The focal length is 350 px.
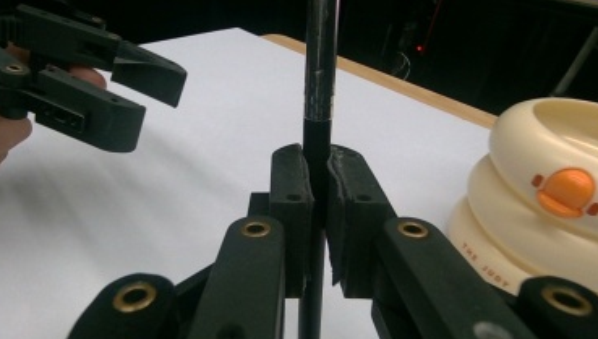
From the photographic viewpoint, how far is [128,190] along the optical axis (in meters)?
0.25

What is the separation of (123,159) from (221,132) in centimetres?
8.8

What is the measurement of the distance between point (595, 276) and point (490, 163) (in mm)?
71

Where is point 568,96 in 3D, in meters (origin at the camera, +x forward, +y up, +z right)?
(1.390, 0.283, 1.039)

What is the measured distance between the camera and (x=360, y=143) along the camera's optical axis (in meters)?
0.34

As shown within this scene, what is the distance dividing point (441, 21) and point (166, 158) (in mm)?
1850

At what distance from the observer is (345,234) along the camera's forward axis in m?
0.08

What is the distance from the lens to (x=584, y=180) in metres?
0.15

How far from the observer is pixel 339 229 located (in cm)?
8.2

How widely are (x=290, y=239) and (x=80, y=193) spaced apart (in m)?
0.22

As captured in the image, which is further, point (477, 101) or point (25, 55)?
point (477, 101)

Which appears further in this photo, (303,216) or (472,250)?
(472,250)

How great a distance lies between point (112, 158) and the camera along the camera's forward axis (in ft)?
0.90

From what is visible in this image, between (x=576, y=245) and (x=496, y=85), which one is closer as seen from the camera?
(x=576, y=245)

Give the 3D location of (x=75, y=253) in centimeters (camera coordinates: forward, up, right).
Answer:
(19.9, -4.9, -13.0)

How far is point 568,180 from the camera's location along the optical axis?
15.1 cm

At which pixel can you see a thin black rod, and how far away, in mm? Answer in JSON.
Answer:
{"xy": [321, 70], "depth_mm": 85}

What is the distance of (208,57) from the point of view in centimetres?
47.6
